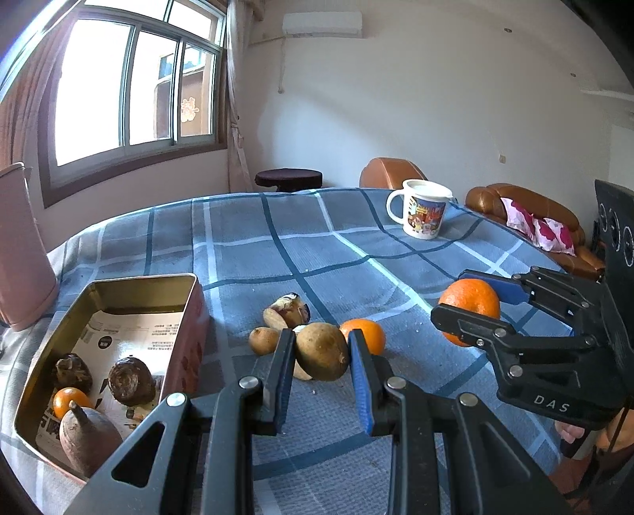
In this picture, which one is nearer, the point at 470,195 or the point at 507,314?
the point at 507,314

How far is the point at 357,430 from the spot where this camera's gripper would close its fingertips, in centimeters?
7.6

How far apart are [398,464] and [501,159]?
3.084m

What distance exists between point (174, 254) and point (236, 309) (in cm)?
16.6

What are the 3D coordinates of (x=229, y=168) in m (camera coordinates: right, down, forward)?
(-0.907, -1.053, 2.175)

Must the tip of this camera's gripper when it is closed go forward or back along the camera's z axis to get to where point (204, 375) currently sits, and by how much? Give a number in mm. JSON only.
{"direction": "forward", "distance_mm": 35}

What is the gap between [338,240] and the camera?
1.289 feet

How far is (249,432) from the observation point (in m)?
0.060

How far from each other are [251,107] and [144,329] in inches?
105.17

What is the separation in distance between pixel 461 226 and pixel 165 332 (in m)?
0.524

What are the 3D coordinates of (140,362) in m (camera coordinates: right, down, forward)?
(-0.134, 0.067, 0.137)

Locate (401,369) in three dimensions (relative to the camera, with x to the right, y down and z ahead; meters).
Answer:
(0.069, 0.080, 0.184)

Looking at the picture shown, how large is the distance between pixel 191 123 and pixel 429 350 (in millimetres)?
2330

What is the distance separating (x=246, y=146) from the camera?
2.315m

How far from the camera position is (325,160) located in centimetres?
233.0

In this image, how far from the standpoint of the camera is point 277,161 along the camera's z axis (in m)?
2.388

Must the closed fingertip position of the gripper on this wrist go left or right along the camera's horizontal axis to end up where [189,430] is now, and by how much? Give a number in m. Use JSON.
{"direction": "left", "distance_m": 0.040}

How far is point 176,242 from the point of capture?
1.083 feet

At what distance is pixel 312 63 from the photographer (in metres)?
1.773

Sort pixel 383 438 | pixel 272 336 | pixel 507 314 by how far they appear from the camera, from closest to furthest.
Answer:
pixel 383 438, pixel 272 336, pixel 507 314

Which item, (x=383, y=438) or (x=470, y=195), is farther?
(x=470, y=195)

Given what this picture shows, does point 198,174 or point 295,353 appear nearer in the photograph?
point 295,353

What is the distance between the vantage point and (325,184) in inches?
96.96

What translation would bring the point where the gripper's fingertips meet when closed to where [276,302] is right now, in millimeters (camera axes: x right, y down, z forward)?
(-37, -9, 79)

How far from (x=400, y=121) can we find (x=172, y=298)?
2.543 meters

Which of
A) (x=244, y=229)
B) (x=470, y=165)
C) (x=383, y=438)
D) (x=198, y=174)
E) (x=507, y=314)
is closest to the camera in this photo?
(x=383, y=438)

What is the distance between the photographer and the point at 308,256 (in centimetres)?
34.2
